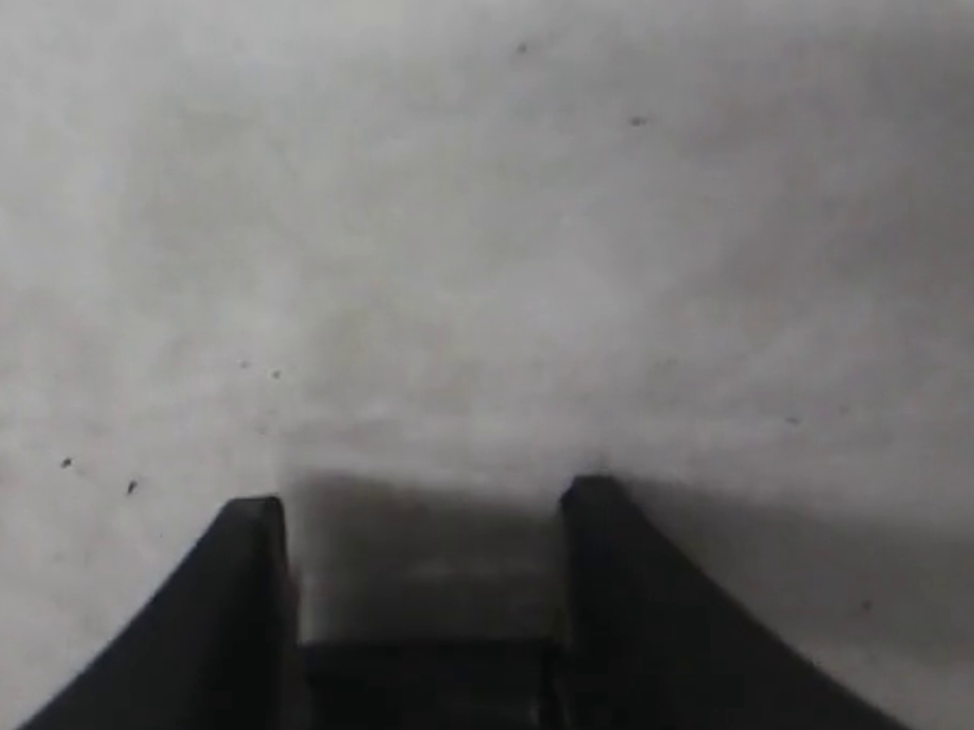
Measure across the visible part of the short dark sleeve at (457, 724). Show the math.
Real size ≈ 2.8 cm
Opposite edges: (307, 724), (568, 724)
Apparent size = 568 − 307 = 261 px
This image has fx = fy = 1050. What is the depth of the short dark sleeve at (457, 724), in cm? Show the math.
Distance = focal length × real size ÷ apparent size = 1050 × 2.8 ÷ 261 = 11.3 cm
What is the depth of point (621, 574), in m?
0.093
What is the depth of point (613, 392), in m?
0.107
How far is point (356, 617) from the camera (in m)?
0.126
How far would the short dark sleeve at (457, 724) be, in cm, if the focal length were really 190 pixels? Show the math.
Distance = focal length × real size ÷ apparent size = 190 × 2.8 ÷ 261 = 2.0 cm
